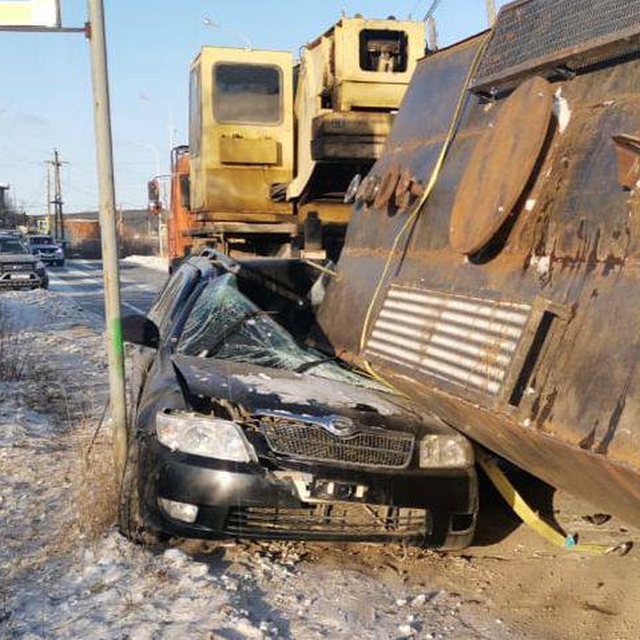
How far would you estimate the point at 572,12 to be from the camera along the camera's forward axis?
12.2 feet

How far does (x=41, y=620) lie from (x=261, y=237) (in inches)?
302

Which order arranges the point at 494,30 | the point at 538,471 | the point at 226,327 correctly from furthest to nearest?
the point at 226,327 → the point at 494,30 → the point at 538,471

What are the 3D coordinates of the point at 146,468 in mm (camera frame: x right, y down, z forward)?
(-856, 730, 4129)

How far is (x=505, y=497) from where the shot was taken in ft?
15.0

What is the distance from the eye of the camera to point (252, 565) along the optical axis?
13.2 feet

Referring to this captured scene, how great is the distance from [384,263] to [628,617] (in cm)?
247

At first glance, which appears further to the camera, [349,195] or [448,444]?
[349,195]

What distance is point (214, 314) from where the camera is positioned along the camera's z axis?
540 cm

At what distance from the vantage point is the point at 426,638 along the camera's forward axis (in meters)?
3.36

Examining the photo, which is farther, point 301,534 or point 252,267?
point 252,267

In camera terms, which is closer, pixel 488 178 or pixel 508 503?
pixel 488 178

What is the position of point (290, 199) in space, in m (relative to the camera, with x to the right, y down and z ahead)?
(-0.35, -1.45, 10.06)

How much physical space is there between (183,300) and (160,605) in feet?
9.09

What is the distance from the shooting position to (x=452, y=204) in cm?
445

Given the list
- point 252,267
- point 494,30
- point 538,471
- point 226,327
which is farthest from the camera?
point 252,267

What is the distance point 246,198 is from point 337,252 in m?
1.42

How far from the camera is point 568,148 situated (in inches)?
143

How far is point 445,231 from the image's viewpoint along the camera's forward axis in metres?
4.46

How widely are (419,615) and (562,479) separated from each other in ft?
2.80

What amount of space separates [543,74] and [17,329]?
12071 mm

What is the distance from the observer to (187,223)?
1348cm

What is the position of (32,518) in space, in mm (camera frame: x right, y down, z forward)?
(-1607, 1112, 4688)
